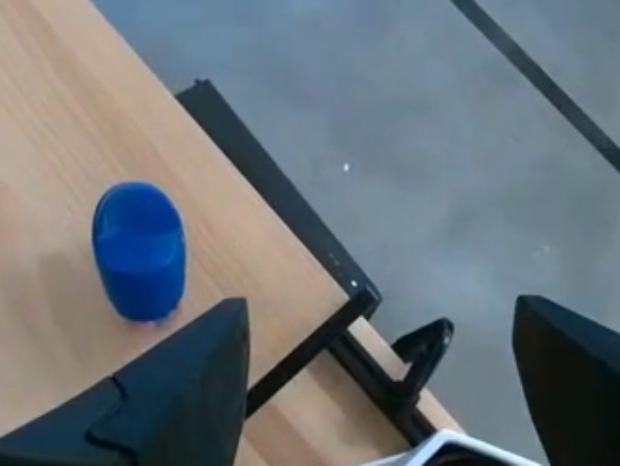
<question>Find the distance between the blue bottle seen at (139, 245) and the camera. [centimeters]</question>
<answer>27.2</answer>
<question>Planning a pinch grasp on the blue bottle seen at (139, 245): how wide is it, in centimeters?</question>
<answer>3.9</answer>
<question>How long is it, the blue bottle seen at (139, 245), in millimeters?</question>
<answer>64</answer>
